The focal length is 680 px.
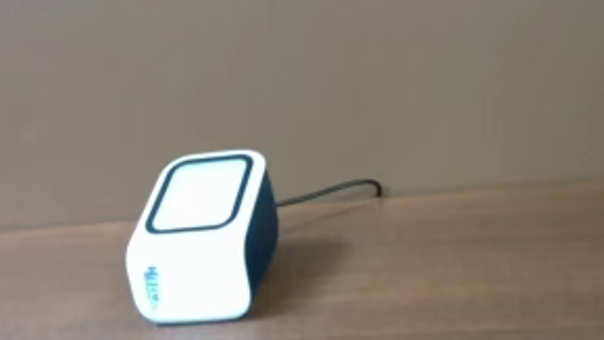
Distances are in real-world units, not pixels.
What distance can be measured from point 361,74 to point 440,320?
256 millimetres

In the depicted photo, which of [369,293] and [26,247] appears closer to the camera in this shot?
[369,293]

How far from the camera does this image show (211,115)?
665 mm

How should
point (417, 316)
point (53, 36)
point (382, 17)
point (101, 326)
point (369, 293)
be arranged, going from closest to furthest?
1. point (417, 316)
2. point (369, 293)
3. point (101, 326)
4. point (382, 17)
5. point (53, 36)

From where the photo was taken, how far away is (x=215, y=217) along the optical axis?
50.9 centimetres

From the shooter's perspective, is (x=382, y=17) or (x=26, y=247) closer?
(x=382, y=17)

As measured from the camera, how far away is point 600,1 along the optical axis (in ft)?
1.75

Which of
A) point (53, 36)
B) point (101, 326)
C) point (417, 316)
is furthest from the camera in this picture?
point (53, 36)

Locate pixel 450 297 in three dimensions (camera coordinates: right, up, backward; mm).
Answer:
(106, -90, -465)

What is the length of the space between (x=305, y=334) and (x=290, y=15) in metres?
0.29

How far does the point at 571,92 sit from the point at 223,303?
1.121ft

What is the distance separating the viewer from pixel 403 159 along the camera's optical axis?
24.96 inches

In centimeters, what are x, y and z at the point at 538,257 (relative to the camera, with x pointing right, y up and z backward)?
(17.8, -6.6, -48.6)

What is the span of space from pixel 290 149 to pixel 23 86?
26.0 cm

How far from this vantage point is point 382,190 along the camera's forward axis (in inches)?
25.69

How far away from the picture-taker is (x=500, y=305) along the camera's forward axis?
0.44m

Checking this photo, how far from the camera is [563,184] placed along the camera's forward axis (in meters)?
0.59

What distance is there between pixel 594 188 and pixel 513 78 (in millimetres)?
123

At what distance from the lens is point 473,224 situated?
1.838 ft

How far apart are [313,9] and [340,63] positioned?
0.05 m

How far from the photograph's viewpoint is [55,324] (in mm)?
557

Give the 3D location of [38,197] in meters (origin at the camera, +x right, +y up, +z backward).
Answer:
(-0.264, -0.029, -0.750)

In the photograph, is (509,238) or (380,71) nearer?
(509,238)
